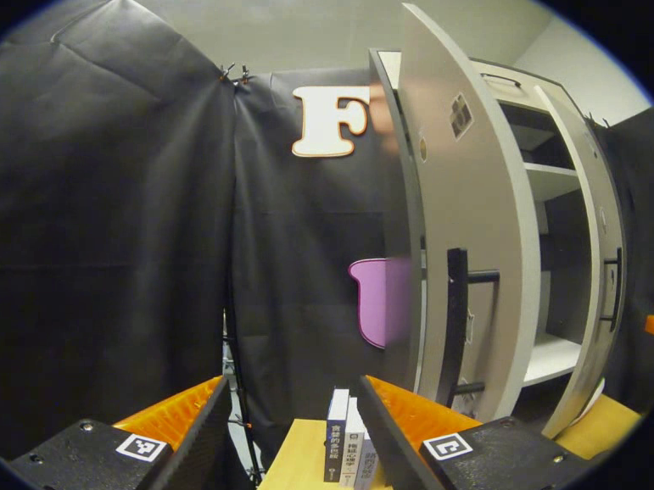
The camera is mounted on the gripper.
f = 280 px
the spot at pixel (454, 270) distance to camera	17 cm
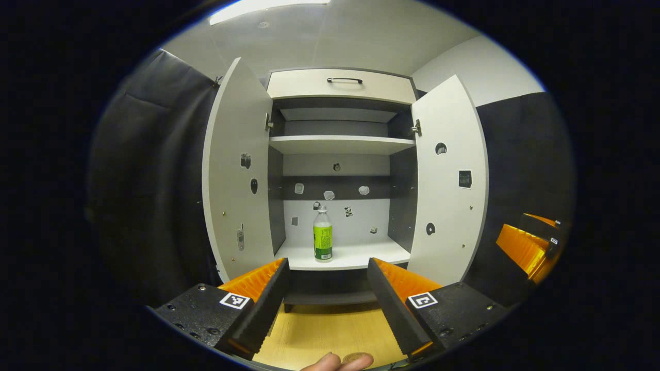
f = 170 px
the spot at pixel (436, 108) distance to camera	33 cm
